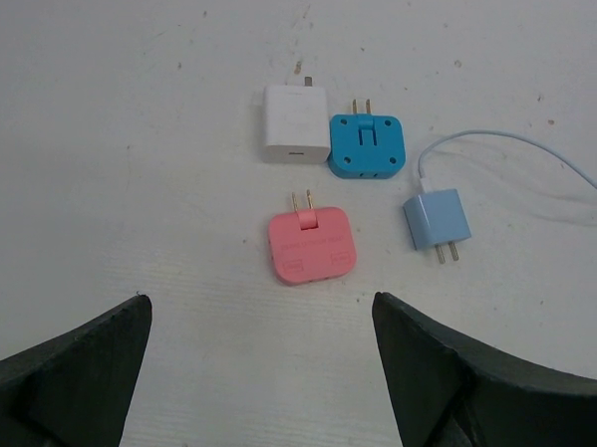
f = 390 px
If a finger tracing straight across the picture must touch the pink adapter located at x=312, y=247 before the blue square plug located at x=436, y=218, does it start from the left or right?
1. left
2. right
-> 1. left
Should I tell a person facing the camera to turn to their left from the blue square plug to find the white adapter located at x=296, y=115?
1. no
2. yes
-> 1. no
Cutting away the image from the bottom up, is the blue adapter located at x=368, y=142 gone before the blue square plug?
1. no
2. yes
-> 1. no
